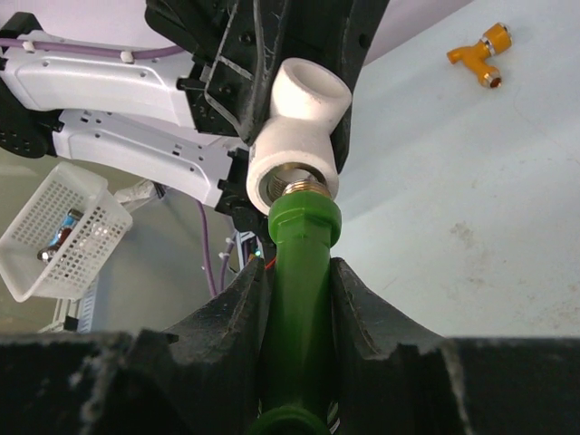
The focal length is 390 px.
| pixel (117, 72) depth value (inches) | 13.9 |
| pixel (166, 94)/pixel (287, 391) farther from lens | pixel (166, 94) |
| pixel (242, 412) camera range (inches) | 3.3 |
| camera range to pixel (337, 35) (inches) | 8.4 |
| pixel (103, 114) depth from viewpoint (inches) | 17.8 |
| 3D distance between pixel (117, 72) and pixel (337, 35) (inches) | 9.1 |
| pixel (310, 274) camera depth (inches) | 4.8 |
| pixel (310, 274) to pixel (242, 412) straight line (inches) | 1.9 |
